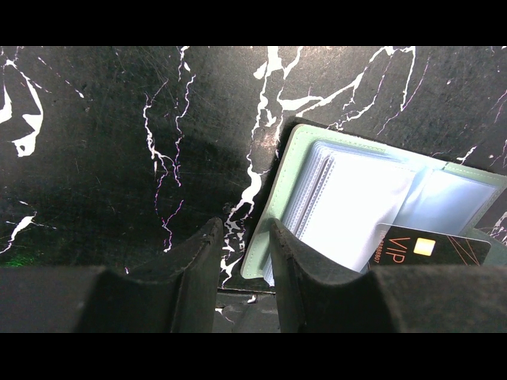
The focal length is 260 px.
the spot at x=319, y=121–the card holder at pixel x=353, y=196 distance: 4cm
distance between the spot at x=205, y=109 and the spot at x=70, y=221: 9cm
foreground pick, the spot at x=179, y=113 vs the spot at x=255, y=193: the spot at x=179, y=113
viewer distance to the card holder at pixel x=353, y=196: 14cm
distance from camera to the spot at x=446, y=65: 13cm
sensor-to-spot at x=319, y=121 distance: 13cm
